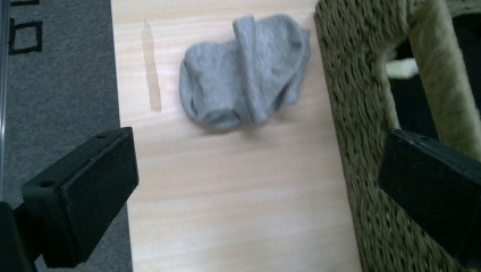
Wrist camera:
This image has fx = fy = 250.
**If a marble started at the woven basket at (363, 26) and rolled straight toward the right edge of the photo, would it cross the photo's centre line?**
no

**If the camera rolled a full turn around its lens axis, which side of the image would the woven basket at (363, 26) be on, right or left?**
right

